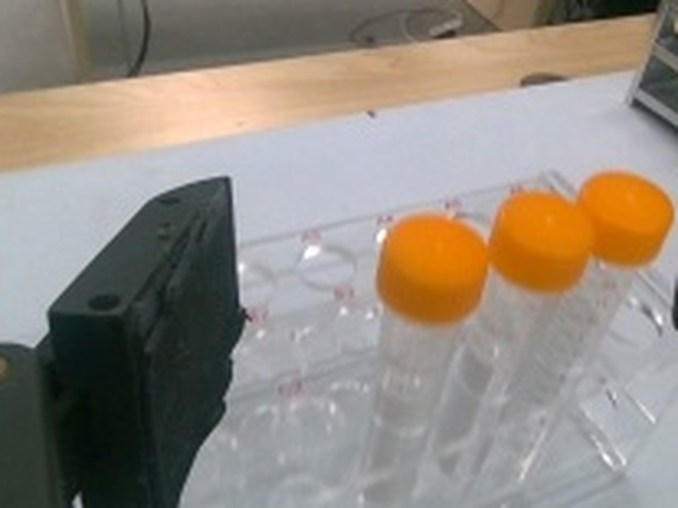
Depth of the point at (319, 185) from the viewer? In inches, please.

approximately 13.4 in

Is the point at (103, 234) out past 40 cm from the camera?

no

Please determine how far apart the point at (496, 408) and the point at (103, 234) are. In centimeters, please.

approximately 19.5 cm

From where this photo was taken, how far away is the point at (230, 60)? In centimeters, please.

approximately 175.5 cm

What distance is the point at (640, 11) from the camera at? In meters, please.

approximately 1.467 m

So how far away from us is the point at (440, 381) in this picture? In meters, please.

approximately 0.157 m

